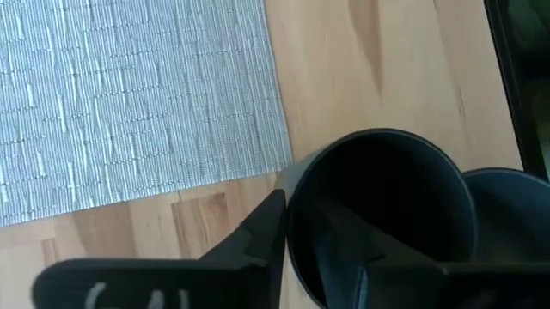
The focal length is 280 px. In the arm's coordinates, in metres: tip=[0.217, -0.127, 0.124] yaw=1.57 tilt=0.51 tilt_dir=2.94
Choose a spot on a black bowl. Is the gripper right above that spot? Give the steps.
Black bowl: pixel (516, 214)
Going straight down, the gripper lands at: (273, 203)
Gap right in the image ≈ 0.184 m
Gap up in the image ≈ -0.009 m
Image right, in the arm's axes = (cos(yaw), sin(yaw)) = (cos(1.57), sin(1.57)) = (0.001, 1.000)
Image up, in the arm's axes = (-sin(yaw), cos(yaw)) = (-1.000, 0.001)
Move = gap right × image right + gap up × image up = 0.184 × (0.001, 1.000) + (-0.009) × (-1.000, 0.001) = (0.009, 0.184) m
New position = tip + move = (0.217, -0.127) + (0.009, 0.184) = (0.226, 0.057) m
Distance to move = √(0.009² + 0.184²) = 0.184 m
Lined up (within 0.02 m)? 0.184 ≥ 0.02, so no
